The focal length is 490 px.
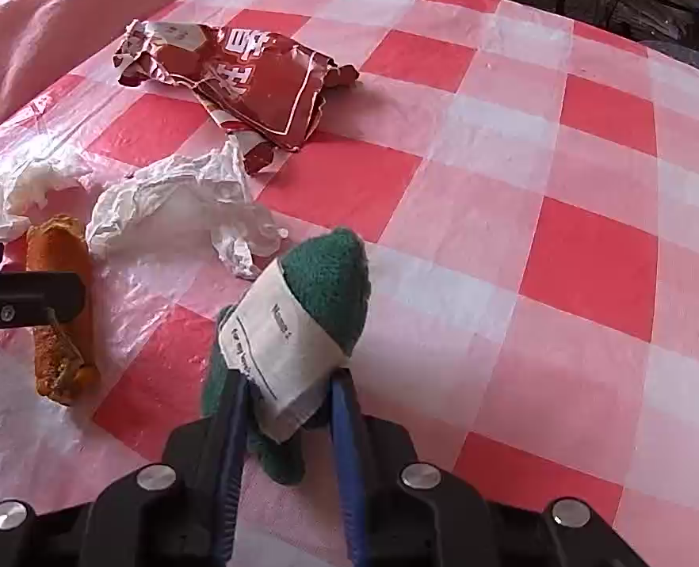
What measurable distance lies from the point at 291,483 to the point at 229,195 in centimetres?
10.1

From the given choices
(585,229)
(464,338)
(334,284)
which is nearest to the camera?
(334,284)

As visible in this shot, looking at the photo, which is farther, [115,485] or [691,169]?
[691,169]

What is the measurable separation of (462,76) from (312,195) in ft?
0.393

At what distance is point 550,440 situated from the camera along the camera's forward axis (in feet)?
0.455

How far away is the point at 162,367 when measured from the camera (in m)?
0.158

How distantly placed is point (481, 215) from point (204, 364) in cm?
12.1

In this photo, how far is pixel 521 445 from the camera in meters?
0.139

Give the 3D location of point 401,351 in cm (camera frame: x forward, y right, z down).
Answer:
(16.0, 1.7, 2.2)

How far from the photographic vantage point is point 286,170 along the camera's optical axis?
0.690 ft

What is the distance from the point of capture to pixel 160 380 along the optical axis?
0.509ft

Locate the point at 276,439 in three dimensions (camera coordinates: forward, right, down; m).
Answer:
(0.118, -0.018, 0.039)

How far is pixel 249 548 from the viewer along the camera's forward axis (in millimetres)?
124

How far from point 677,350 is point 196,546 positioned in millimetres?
170

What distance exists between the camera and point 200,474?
3.13 inches

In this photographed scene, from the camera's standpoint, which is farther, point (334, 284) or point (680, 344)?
point (680, 344)

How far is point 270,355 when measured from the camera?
11.7 centimetres

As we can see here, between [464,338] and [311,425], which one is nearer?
[311,425]

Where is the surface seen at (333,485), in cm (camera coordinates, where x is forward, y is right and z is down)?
(13.5, -0.4, 5.9)

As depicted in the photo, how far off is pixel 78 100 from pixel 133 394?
0.209 metres

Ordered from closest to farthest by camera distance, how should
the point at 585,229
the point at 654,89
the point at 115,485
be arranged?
the point at 115,485
the point at 585,229
the point at 654,89

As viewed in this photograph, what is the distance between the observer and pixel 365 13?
293 millimetres

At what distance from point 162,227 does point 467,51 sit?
0.203m
